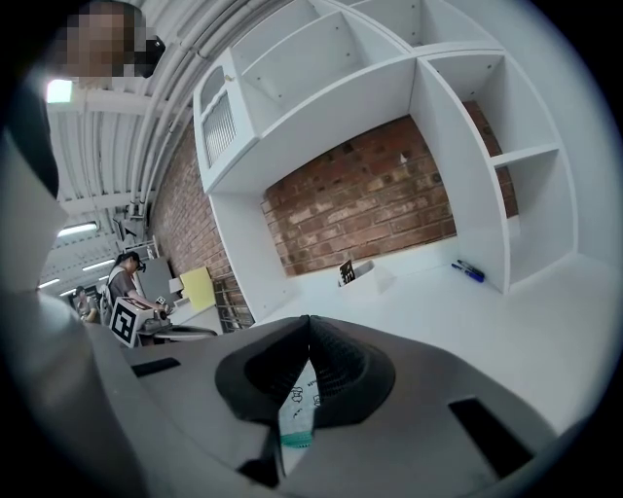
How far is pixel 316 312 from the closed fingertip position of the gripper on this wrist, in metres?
0.362

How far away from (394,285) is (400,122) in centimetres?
59.3

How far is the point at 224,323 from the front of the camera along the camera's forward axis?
948 millimetres

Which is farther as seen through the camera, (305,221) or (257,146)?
(305,221)

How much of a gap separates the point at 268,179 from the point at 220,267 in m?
0.882

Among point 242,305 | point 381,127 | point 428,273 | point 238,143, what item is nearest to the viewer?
point 238,143

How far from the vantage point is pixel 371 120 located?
1.154 ft

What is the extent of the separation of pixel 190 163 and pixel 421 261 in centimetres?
179.5

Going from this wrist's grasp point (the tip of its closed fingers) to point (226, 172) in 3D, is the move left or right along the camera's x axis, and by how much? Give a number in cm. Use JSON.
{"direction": "left", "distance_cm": 25.7}

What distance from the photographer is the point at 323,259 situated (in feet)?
2.179

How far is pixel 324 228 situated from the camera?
63.0cm

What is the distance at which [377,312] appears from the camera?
326mm

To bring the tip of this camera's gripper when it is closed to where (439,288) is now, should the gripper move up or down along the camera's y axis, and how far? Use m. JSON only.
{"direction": "down", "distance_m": 0.052}

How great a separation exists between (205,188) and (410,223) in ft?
2.455

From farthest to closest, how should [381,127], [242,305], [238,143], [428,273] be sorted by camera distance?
[242,305]
[381,127]
[428,273]
[238,143]

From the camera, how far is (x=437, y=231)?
1.451 feet

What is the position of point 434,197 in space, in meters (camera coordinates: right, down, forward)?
(0.441, -0.176, 0.423)

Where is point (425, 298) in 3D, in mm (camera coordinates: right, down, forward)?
(276, 123, 292)

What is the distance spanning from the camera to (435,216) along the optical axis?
43.5 centimetres

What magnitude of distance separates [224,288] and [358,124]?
1315 millimetres

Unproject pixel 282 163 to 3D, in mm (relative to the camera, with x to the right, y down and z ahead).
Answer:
(-101, -295, 477)

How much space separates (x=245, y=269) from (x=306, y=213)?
35.0cm

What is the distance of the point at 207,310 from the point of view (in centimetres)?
102.2

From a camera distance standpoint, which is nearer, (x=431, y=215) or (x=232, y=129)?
(x=232, y=129)

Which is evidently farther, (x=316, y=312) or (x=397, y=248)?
(x=397, y=248)

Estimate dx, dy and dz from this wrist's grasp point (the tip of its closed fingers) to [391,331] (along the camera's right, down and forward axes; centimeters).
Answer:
(16.8, 11.5, 14.3)

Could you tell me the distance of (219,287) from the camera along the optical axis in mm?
1038
